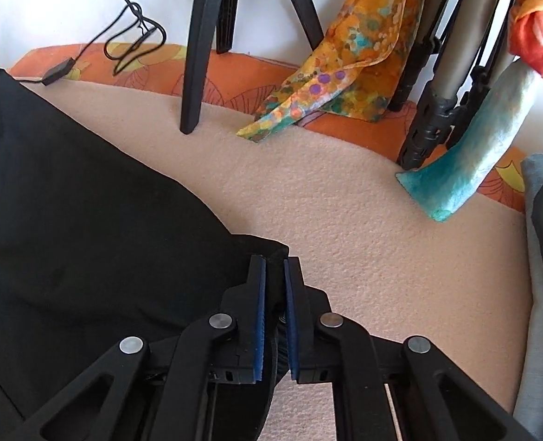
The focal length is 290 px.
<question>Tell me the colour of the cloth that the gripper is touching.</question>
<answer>The cloth at the gripper is black.</answer>
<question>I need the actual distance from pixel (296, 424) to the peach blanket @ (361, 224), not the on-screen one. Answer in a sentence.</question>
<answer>The distance from pixel (296, 424) to the peach blanket @ (361, 224) is 10.2 cm.</answer>
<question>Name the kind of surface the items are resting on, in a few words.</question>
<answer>A soft, peach-coloured fabric surface</answer>
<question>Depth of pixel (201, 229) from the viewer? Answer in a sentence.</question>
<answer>Pixel (201, 229) lies at roughly 11.9 cm from the camera.</answer>
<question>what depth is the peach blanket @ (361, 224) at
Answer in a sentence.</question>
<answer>In camera coordinates, the peach blanket @ (361, 224) has a depth of 14.1 cm.</answer>
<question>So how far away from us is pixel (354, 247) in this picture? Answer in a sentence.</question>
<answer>The z-distance from the camera to pixel (354, 247) is 13.7 cm.</answer>
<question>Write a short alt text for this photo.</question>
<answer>Robot gripper pinching dark fabric</answer>
